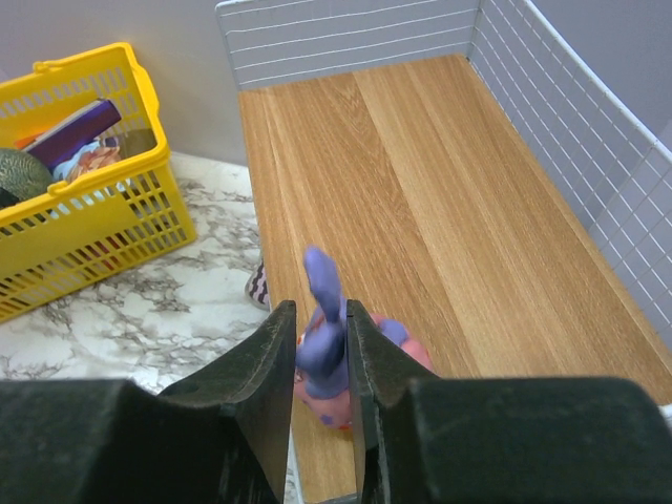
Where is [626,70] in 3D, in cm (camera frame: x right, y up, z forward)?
(34.2, 21.8, 48.5)

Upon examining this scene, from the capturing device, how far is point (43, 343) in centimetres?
67.8

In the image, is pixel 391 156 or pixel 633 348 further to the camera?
pixel 391 156

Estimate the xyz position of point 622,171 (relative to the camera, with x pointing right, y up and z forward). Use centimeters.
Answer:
(14.6, 4.3, 21.1)

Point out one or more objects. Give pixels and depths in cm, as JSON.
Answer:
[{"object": "purple bunny", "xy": [324, 347], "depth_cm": 14.9}, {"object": "shelf", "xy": [421, 179], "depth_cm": 27.1}]

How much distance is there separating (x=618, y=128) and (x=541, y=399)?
22.8cm

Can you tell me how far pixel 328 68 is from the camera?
1.083ft

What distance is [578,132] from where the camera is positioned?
0.777 ft

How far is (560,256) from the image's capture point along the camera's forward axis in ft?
0.772

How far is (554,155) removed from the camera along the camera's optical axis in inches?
10.34

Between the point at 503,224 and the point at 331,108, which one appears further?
the point at 331,108

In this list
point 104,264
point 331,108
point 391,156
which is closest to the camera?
point 391,156

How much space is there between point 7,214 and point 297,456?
0.545m

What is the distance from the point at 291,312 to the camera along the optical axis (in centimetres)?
12.8

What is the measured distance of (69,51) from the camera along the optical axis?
2.540 feet

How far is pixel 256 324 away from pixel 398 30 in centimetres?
49.3

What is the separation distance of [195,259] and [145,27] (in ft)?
1.300

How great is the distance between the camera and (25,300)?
0.681 metres
